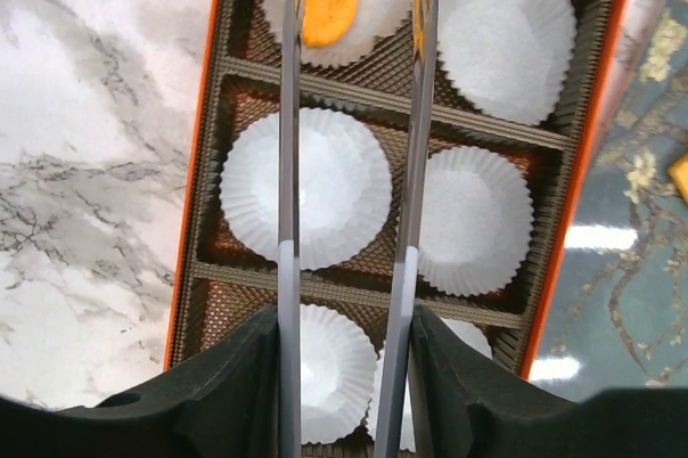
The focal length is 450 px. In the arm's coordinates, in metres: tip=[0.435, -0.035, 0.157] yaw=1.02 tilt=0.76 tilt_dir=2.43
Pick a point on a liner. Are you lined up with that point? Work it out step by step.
Liner: at (383, 31)
Spot straight below the gripper: (327, 266)
Gap right in the picture ≈ 0.031 m
Gap up in the picture ≈ 0.127 m
Picture right, in the arm's axes = (cos(yaw), sin(yaw)) = (cos(1.02), sin(1.02)) = (0.523, 0.852)
Picture up, in the arm's axes = (-sin(yaw), cos(yaw)) = (-0.852, 0.523)
Move = gap right × picture right + gap up × picture up = 0.031 × (0.523, 0.852) + 0.127 × (-0.852, 0.523) = (-0.092, 0.093) m
Goal = tip + move = (0.435, -0.035) + (-0.092, 0.093) = (0.343, 0.058) m
Distance to move = √((-0.092)² + 0.093²) = 0.131 m
Lined up (within 0.02 m)? 0.131 ≥ 0.02, so no
